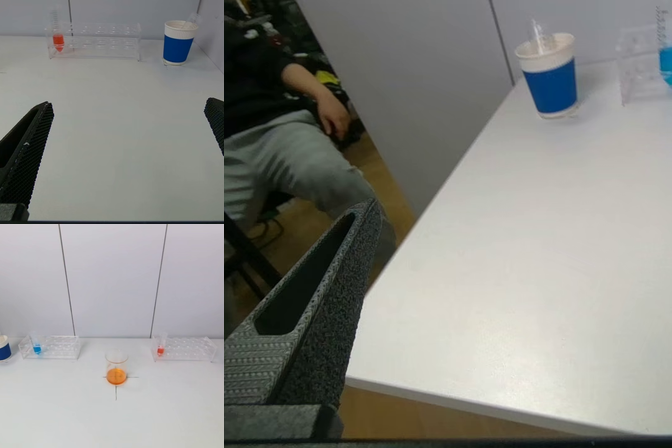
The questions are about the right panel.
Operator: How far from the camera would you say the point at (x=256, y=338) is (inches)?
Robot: The camera is 3.1in from the point at (x=256, y=338).
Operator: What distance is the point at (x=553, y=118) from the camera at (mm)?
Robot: Around 554mm.
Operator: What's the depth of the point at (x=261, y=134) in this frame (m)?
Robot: 1.444m, roughly.
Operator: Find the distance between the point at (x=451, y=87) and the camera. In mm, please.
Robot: I'd say 850mm.
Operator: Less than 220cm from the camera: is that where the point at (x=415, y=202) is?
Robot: yes
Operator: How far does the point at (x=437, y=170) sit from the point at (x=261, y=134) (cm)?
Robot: About 72.0cm.
